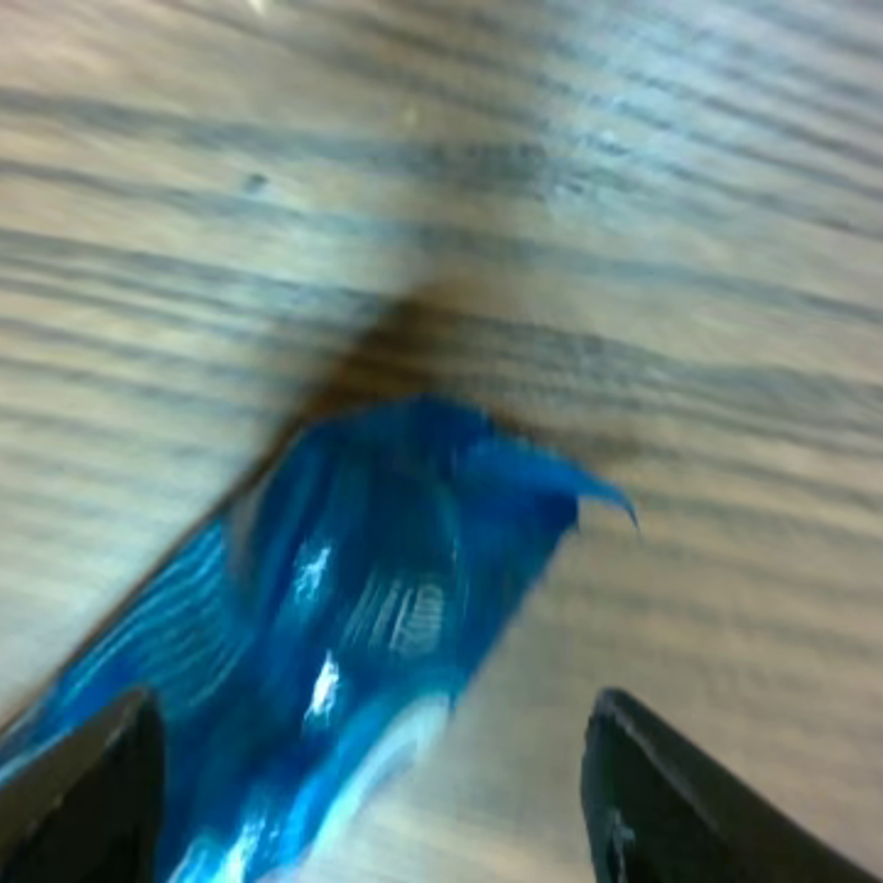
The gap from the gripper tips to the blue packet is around 30 millimetres.
